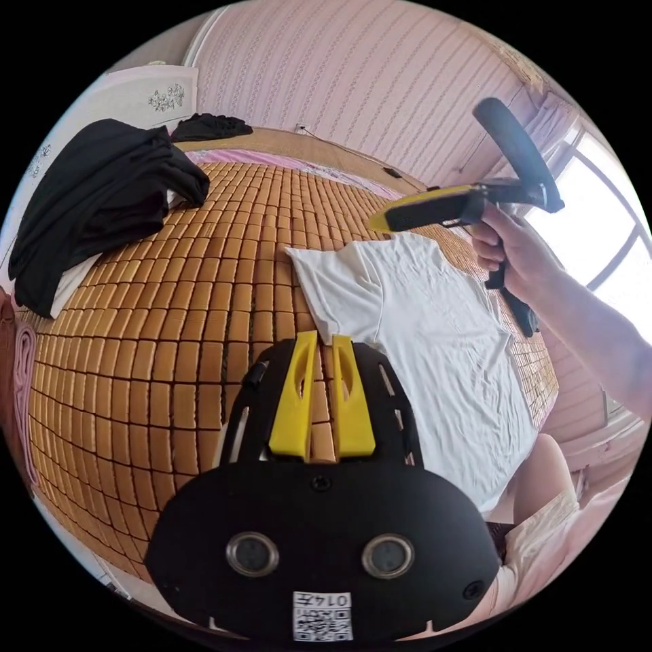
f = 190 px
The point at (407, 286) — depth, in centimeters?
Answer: approximately 33.7 centimeters
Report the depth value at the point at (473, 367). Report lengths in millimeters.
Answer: approximately 301 millimeters
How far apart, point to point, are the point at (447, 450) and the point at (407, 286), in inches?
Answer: approximately 11.1 inches
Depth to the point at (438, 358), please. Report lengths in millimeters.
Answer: approximately 279 millimeters
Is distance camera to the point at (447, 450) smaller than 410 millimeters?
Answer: yep
